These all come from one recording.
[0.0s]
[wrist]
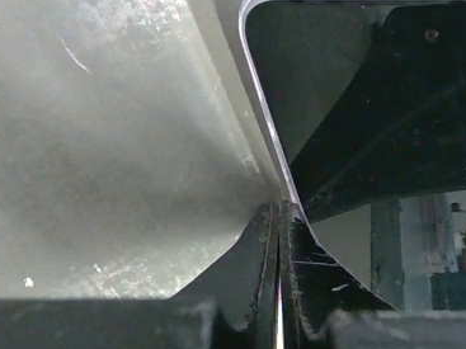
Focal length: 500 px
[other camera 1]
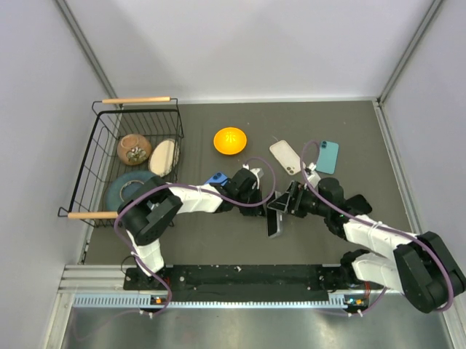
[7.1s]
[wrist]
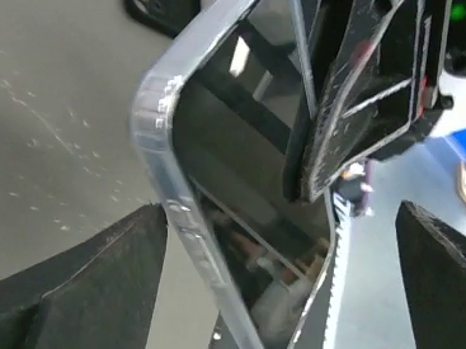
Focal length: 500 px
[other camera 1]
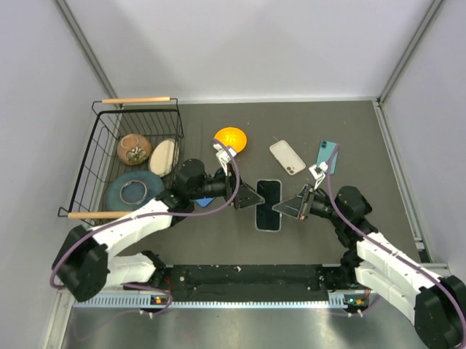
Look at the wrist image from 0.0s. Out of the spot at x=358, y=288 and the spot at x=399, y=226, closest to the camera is the spot at x=358, y=288.
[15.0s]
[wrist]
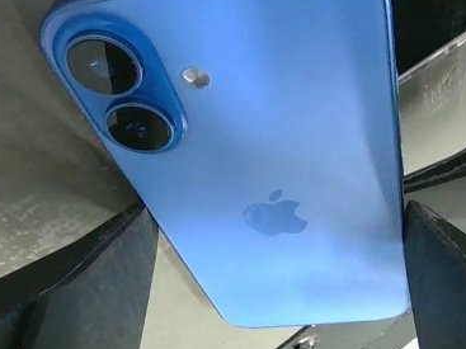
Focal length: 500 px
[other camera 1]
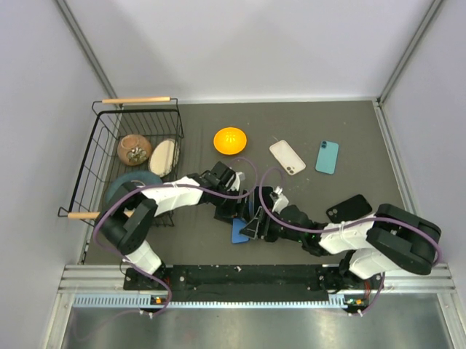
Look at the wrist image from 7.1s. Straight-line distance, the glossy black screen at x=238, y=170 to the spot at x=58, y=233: 7.8 inches.
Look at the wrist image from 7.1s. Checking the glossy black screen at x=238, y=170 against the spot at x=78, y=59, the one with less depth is the glossy black screen at x=238, y=170.
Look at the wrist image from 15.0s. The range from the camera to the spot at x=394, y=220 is 5.4 inches.
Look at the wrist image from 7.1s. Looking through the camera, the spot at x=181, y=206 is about 5.4 inches away.
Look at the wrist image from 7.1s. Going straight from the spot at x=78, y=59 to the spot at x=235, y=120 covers 10.0 inches.
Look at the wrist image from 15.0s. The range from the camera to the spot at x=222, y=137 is 4.6 inches.
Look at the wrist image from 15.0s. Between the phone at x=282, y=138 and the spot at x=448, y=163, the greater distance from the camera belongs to the spot at x=448, y=163.
